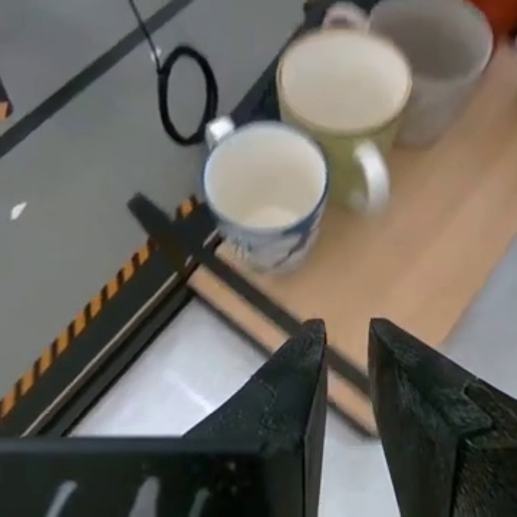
Compared with the pale mug at (440, 30), is the blue-flowered mug at (264, 173) down or up in the picture? Answer: down
In the camera image, which side of the pale mug at (440, 30) is the gripper on: left or right? Answer: left
Direction check: does moving the blue-flowered mug at (264, 173) to the pale mug at (440, 30) mean going left or right in the image? Answer: right
Relative to the cream mug at (345, 79), which way is the blue-flowered mug at (264, 173) in the photo: right or left? Answer: left
down or up in the image to keep the gripper away from the cream mug at (345, 79)? Answer: down
